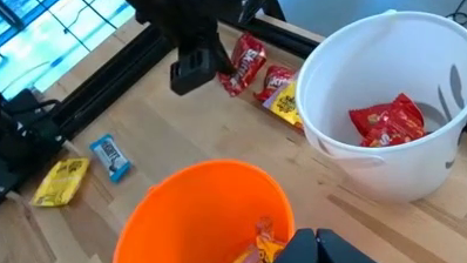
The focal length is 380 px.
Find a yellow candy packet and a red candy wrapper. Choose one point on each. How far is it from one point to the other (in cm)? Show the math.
Yellow candy packet: at (58, 189), depth ≈ 52.7 cm
Red candy wrapper: at (248, 55), depth ≈ 50.4 cm
Difference across the image ≈ 32.1 cm
Depth difference = 52.7 - 50.4 = 2.3 cm
Straight-line distance = sqrt(difference across the image^2 + depth difference^2) = sqrt(32.1^2 + 2.3^2) = 32.2 cm
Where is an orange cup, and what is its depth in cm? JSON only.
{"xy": [188, 233], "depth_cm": 35.0}
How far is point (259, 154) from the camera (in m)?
0.453
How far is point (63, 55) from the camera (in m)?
2.636
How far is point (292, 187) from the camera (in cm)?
41.4
